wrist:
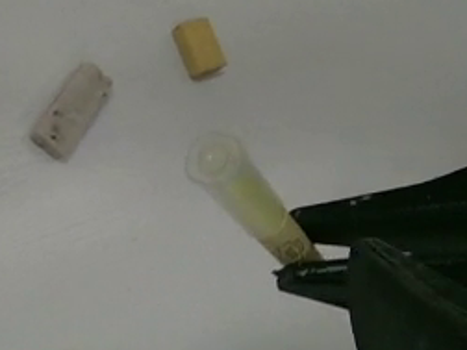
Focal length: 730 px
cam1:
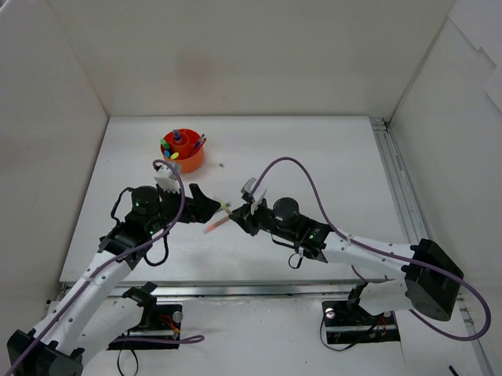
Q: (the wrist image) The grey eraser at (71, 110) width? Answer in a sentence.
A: I'd put it at 24 mm.
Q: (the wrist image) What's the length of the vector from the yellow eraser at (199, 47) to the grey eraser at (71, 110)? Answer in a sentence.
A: I'd say 97 mm.
